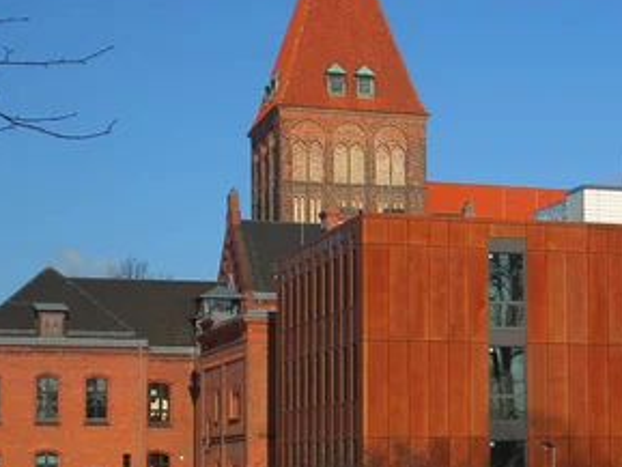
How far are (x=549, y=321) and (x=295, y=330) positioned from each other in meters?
10.3

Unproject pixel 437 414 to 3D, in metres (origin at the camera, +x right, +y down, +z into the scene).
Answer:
(3.09, 4.40, 37.80)

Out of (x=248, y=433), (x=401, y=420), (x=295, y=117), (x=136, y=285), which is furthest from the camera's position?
(x=295, y=117)

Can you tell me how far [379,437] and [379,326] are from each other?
2.74 m

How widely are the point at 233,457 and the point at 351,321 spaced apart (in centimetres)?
1714

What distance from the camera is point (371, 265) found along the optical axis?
38339mm

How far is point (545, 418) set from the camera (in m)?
38.1

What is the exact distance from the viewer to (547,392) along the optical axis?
38.3m

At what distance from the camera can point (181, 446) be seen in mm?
62605

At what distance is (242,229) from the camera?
64.0 metres

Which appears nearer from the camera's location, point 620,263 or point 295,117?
point 620,263

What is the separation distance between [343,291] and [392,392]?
12.2 feet

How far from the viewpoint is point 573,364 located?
127 ft

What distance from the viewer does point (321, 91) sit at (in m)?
80.0

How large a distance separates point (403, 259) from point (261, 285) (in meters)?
21.8

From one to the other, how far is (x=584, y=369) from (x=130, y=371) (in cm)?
2697

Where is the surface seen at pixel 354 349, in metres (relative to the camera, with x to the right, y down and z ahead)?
(1.08, 2.92, 39.17)

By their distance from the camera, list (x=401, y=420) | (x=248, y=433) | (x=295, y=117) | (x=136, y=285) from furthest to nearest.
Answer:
(x=295, y=117)
(x=136, y=285)
(x=248, y=433)
(x=401, y=420)

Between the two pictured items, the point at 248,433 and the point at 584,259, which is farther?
the point at 248,433

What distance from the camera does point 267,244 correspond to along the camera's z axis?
63.5 meters

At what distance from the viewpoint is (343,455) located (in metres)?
39.7

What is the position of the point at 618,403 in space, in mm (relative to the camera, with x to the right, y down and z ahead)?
(7699, 4255, 38662)

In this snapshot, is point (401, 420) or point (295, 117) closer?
point (401, 420)
